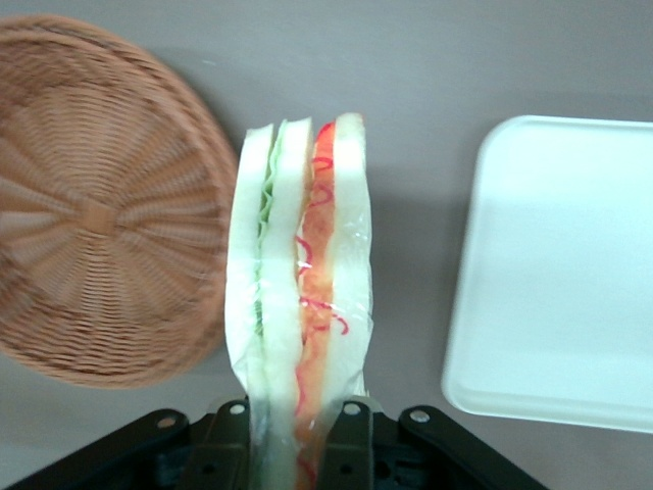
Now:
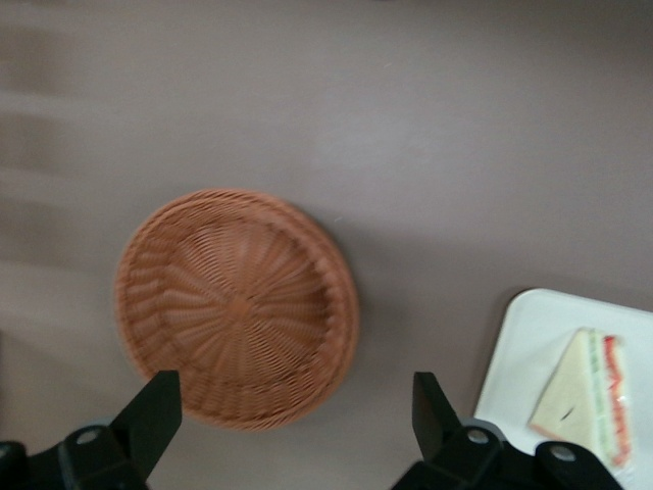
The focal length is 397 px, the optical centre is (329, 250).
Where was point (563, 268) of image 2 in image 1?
[552, 80]
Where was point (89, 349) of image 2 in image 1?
out of view
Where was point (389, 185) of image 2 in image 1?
out of view
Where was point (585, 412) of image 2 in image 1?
[603, 296]
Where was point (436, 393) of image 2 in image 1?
on the gripper
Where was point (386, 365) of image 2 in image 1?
hidden
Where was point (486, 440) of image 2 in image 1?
on the gripper
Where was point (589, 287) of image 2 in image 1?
[595, 104]
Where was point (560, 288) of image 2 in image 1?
[551, 113]
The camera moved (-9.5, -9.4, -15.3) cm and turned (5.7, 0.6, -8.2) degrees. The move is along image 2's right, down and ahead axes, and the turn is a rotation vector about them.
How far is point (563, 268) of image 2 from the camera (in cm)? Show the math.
Same point in image 1: (552, 80)
Lens distortion: small
Corrected for the turn = (552, 80) rotated by (-5.7, -0.6, 8.2) degrees = (558, 157)
Parallax in y = 157 - 268 = -111 px
Pixels from centre = 157 - 250 = -93 px
Depth = (focal length * move down - pixels from centre * move ahead) / parallax = (397 * (-9.4) - (-93) * (-15.3)) / (-111) = (-3731.8 - 1422.9) / (-111) = -5154.7 / (-111) = 46.4 cm
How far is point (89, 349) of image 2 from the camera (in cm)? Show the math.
Same point in image 1: out of view, so can't triangulate
Depth ~ 55.3 cm
